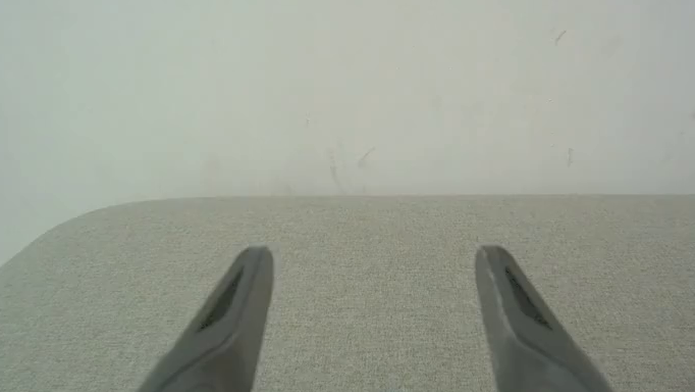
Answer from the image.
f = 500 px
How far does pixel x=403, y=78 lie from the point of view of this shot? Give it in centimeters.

Roughly 51.2 centimeters.

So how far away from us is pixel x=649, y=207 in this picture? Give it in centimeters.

Its depth is about 35.4 centimeters.

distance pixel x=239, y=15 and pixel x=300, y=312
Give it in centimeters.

My estimate is 32.6 centimeters.

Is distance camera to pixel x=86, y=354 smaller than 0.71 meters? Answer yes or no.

Yes.

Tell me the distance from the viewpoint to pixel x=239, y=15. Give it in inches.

19.8 inches from the camera.

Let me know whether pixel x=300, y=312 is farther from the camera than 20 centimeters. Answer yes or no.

Yes.

